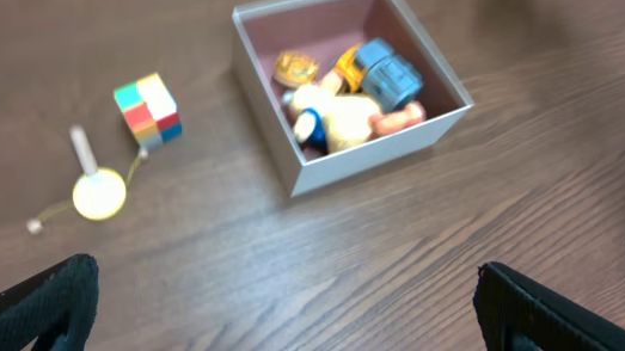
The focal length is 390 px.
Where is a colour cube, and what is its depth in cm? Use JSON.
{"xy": [147, 105], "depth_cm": 39.4}
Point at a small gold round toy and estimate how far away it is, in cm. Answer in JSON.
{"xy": [295, 74], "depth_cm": 44.6}
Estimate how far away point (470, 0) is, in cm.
60.0
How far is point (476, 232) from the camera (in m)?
0.427
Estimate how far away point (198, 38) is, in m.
0.504
